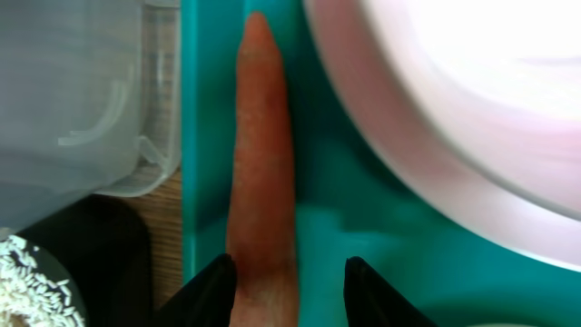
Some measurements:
how far to strafe and how far to raise or lower to aim at the teal tray at (470, 282)
(1) left 6.7 cm / down 1.4 cm
(2) right 6.7 cm / down 1.4 cm
2
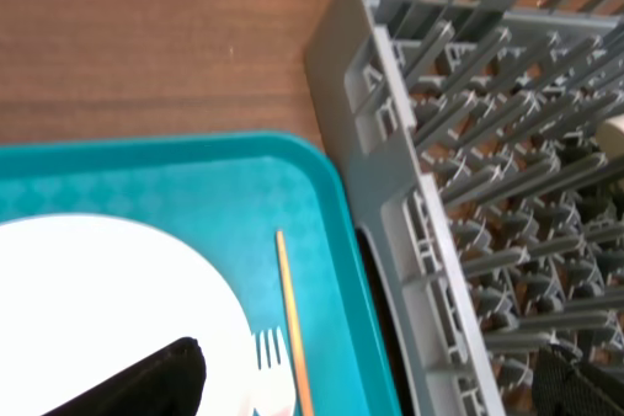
how far to strafe and how far to raise or lower to aim at the fork at (275, 393)
(1) left 5.7 cm / down 12.9 cm
(2) right 5.7 cm / down 12.9 cm
(3) right 5.7 cm / up 12.9 cm
(4) left 5.7 cm / up 12.9 cm
1
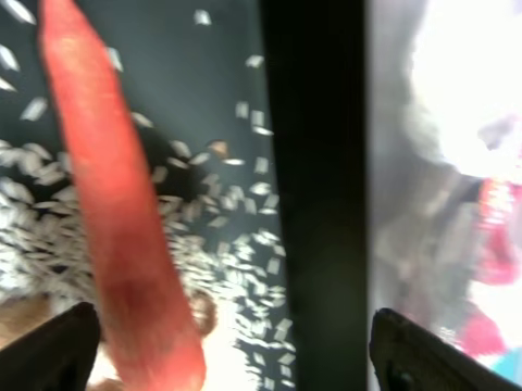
how far to strafe and how far to raise or lower to aim at the carrot at (149, 326)
(1) left 2.5 cm / down 0.9 cm
(2) right 2.5 cm / down 0.9 cm
1
